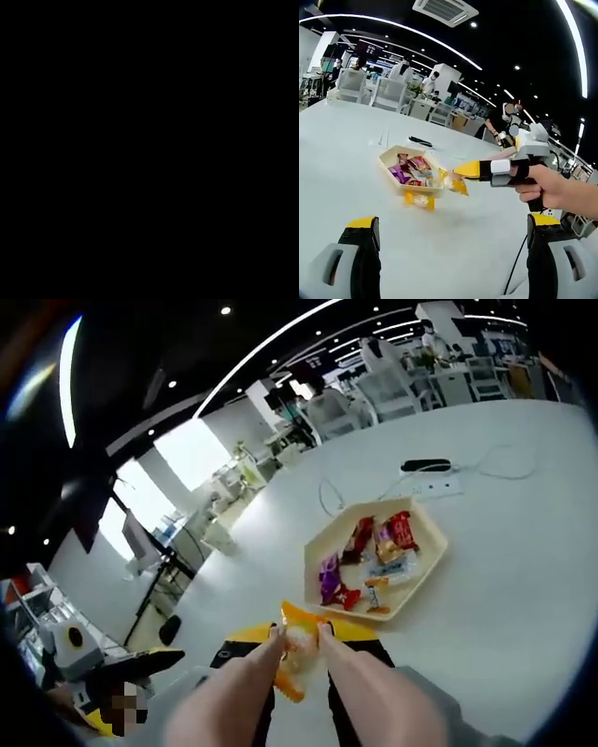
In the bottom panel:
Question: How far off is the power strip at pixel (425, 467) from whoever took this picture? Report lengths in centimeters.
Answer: The power strip at pixel (425, 467) sits about 33.5 cm away.

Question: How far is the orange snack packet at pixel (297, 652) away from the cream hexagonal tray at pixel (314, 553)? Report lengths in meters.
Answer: My estimate is 0.226 m.

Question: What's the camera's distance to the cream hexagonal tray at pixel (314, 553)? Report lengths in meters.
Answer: I'd estimate 0.327 m.

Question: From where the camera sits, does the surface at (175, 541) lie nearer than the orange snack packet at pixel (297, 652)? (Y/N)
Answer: N

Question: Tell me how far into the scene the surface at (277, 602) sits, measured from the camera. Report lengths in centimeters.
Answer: It's roughly 31.9 cm from the lens.

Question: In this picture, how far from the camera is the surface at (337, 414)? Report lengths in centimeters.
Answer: It's about 172.0 cm away.

